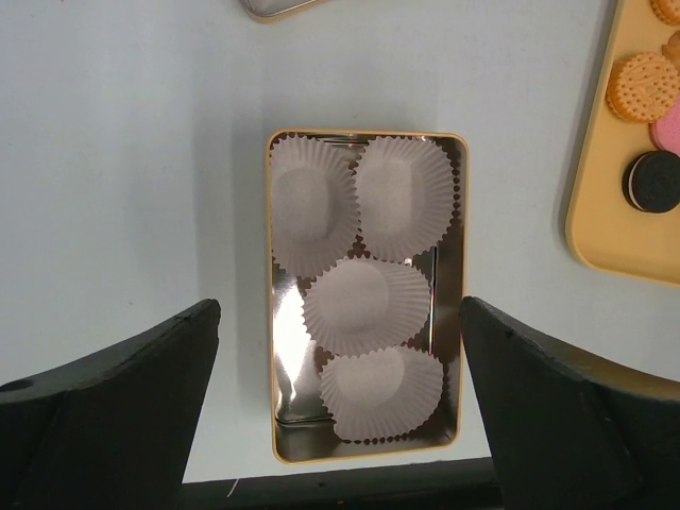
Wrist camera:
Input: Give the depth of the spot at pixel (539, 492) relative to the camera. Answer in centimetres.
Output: Approximately 9.2 cm.
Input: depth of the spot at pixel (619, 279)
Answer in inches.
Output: 12.8 in.
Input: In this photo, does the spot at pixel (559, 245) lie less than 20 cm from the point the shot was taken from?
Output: no
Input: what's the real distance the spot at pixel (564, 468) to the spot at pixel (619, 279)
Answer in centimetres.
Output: 30.1 cm
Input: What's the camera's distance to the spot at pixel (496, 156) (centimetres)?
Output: 29.3 cm from the camera.
